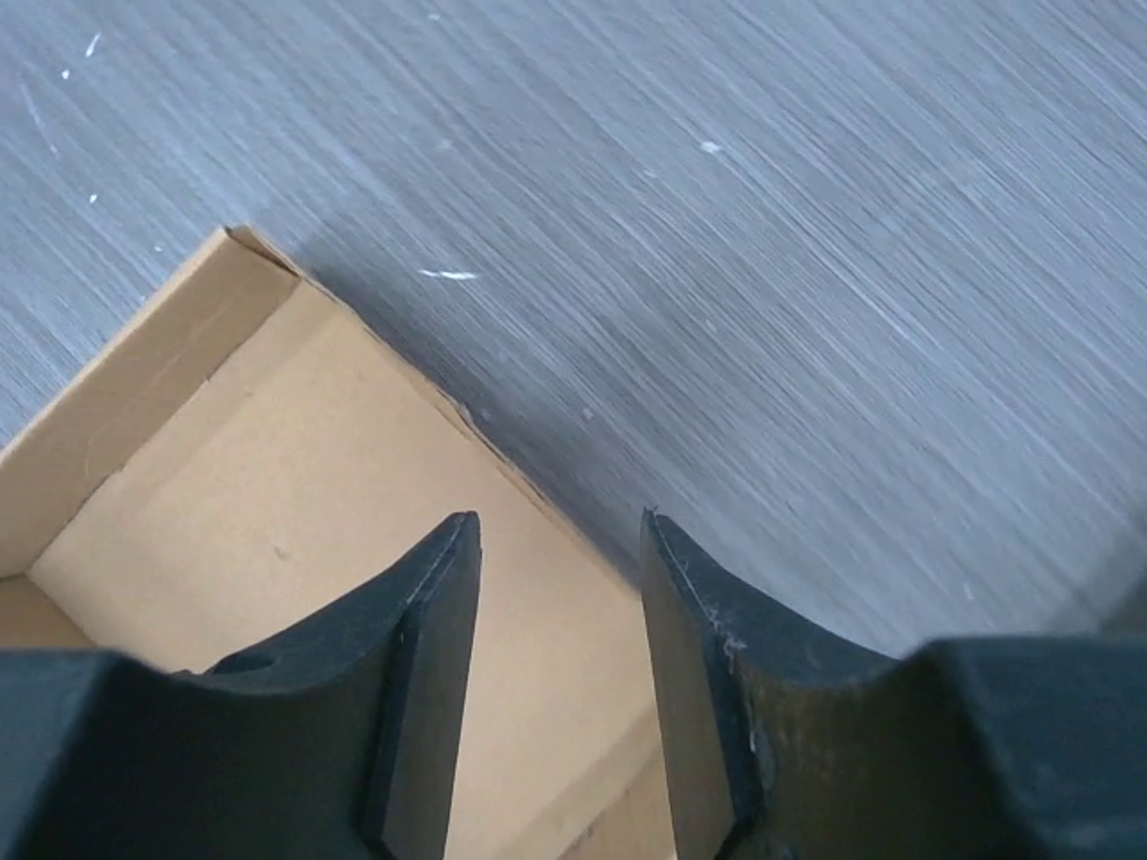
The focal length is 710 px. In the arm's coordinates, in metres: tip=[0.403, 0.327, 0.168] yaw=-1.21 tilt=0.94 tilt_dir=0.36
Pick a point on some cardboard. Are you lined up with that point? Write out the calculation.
Cardboard: at (244, 457)
Going straight down, the gripper lands at: (558, 503)
Error right in the picture ≈ -0.134 m
Error up in the picture ≈ 0.019 m
Picture right, in the arm's axes = (cos(yaw), sin(yaw)) = (cos(-1.21), sin(-1.21)) = (0.353, -0.936)
Picture up, in the arm's axes = (-sin(yaw), cos(yaw)) = (0.936, 0.353)
Move = error right × picture right + error up × picture up = -0.134 × (0.353, -0.936) + 0.019 × (0.936, 0.353) = (-0.030, 0.132) m
Target = tip + move = (0.403, 0.327) + (-0.030, 0.132) = (0.373, 0.459) m
Length of the move = √((-0.030)² + 0.132²) = 0.135 m
Lined up (within 0.02 m)? 0.135 ≥ 0.02, so no
